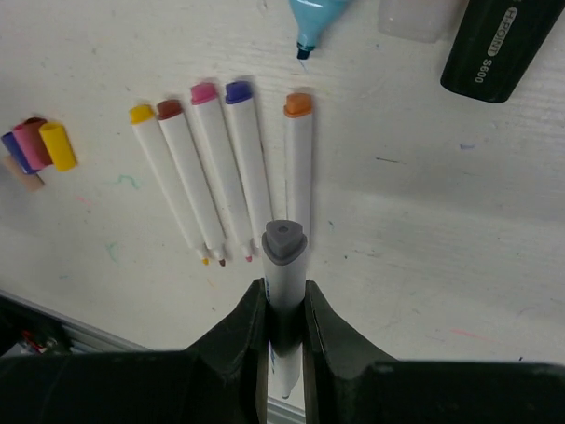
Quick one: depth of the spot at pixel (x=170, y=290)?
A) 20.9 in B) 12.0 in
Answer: B)
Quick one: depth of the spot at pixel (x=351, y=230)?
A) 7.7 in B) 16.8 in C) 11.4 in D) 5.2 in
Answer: A)
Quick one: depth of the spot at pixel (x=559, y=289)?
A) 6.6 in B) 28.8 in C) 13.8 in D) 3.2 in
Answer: A)
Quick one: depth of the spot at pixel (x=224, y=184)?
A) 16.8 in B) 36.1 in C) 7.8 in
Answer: C)
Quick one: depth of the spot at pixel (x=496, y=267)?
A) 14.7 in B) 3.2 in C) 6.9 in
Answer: C)
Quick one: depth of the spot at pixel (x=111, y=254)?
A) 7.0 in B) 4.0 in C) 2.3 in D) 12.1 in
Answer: D)
